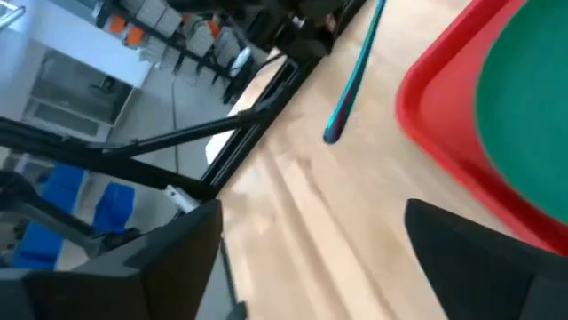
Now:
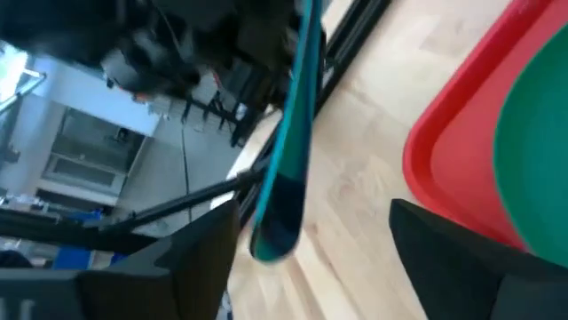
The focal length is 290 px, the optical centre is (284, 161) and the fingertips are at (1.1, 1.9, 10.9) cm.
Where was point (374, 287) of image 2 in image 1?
[359, 209]
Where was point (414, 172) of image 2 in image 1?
[406, 109]
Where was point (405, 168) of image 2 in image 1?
[397, 106]
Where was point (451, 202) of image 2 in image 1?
[438, 140]
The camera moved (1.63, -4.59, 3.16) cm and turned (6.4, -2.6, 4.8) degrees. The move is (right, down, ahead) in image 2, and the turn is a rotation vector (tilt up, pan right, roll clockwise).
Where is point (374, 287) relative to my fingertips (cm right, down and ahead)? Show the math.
Same point in image 1: (359, 209)
Lens distortion: small
Corrected for the turn = (359, 209) rotated by (-6.4, 2.6, -4.8) degrees = (381, 237)
Shift in y = 237 - 287 = -50 px
Pixels from centre = 237 - 161 = 76 px
Depth = (focal length * move down - pixels from centre * move ahead) / shift = (290 * (-4.59) - 76 * 3.16) / (-50) = (-1331.1 - 240.16) / (-50) = -1571.26 / (-50) = 31.4 cm
Right of the camera ~ 9.8 cm
Down from the camera ~ 13.8 cm
From the fingertips = (right, down, depth) - fingertips = (9.8, 13.8, 31.4) - (1.1, 1.9, 10.9) = (8.7, 11.9, 20.5) cm
Between the fingers? no
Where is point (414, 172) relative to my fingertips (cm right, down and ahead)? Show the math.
Same point in image 1: (406, 109)
Lens distortion: small
Corrected for the turn = (406, 109) rotated by (-6.4, 2.6, -4.8) degrees = (416, 131)
Shift in y = 131 - 172 = -41 px
Pixels from centre = 131 - 161 = -30 px
Depth = (focal length * move down - pixels from centre * move ahead) / shift = (290 * (-4.59) - (-30) * 3.16) / (-41) = (-1331.1 - (-94.8)) / (-41) = -1236.3 / (-41) = 30.2 cm
Right of the camera = (x - centre x) * depth / focal length = (414 - 284) * 30.2 / 290 = 13.5 cm
Down from the camera = (y - centre y) * depth / focal length = (172 - 161) * 30.2 / 290 = 1.1 cm
From the fingertips = (right, down, depth) - fingertips = (13.5, 1.1, 30.2) - (1.1, 1.9, 10.9) = (12.4, -0.8, 19.3) cm
Between the fingers? no
